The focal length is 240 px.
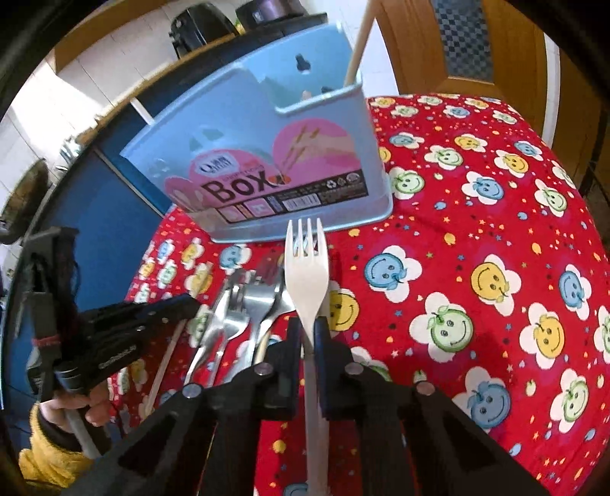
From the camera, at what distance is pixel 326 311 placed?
0.449ft

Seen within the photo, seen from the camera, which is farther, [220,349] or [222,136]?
[220,349]

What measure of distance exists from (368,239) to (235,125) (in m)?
0.12

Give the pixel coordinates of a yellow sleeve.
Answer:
(46, 462)

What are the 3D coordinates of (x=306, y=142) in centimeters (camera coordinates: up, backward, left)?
(7.1, -12.2, -0.1)

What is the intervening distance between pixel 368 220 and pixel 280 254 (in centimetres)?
7.8

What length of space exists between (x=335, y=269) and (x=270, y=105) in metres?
0.12

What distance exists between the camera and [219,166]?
0.14 metres

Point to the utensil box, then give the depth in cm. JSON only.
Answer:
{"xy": [244, 153], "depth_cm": 12.9}

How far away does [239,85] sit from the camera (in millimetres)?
89

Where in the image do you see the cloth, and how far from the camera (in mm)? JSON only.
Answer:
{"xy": [477, 229], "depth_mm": 135}

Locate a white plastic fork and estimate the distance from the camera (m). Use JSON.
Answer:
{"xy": [307, 271], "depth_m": 0.141}

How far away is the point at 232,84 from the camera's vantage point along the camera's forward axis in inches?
3.48

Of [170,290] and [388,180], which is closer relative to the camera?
[388,180]

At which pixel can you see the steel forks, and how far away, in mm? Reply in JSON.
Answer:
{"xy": [252, 301], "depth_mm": 177}

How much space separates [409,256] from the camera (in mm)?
150

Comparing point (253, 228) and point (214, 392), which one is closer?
point (214, 392)

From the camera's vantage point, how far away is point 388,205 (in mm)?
172

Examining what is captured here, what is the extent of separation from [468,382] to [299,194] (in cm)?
16.2

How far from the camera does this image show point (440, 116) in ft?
0.71

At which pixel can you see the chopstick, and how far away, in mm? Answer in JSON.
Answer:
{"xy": [164, 366], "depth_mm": 186}

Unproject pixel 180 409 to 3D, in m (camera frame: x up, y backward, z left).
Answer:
(-0.044, -0.054, 0.038)

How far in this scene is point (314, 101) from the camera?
0.10 meters
